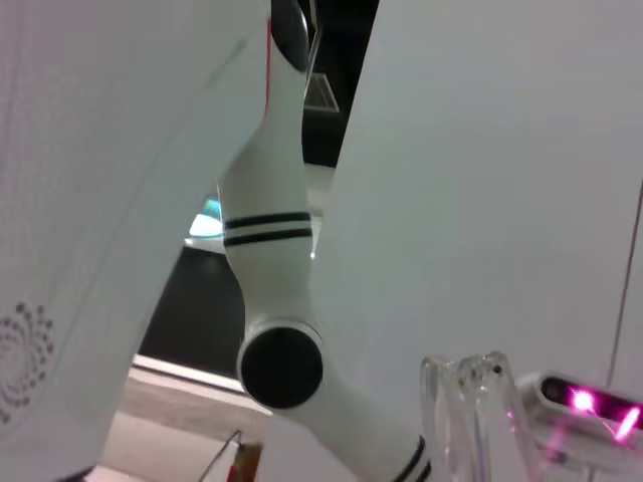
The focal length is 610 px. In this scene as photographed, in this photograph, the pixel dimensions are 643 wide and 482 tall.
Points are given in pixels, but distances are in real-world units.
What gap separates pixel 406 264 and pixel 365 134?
0.197 meters

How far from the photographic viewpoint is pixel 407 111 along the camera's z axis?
831 millimetres

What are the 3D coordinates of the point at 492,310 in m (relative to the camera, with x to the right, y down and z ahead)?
(0.195, 0.080, 0.723)

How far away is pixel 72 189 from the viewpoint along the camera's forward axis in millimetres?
217

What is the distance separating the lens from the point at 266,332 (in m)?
0.435

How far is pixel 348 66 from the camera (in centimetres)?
311.0

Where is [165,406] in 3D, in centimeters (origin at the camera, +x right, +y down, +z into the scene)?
(-147.5, 147.9, 554.4)

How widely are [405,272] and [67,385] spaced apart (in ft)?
1.838

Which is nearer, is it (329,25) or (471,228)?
(471,228)

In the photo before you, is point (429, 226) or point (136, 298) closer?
point (136, 298)

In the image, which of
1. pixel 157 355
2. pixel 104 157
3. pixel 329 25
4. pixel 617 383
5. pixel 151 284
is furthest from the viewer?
pixel 157 355

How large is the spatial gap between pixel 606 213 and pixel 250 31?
55.4 cm

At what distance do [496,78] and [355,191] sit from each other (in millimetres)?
239

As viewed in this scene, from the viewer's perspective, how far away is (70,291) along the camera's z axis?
23.0 centimetres

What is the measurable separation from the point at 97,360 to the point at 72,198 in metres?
0.078

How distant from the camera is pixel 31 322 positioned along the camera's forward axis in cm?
21.2

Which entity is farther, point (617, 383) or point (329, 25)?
point (329, 25)

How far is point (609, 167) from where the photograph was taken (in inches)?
29.20

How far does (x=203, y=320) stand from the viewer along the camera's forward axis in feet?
18.829

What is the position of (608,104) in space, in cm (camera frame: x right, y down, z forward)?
(34.9, -17.2, 76.5)

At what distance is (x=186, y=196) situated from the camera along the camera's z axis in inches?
11.71

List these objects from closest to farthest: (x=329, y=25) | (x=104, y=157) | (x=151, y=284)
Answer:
(x=104, y=157)
(x=151, y=284)
(x=329, y=25)

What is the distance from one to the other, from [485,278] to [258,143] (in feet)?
1.323
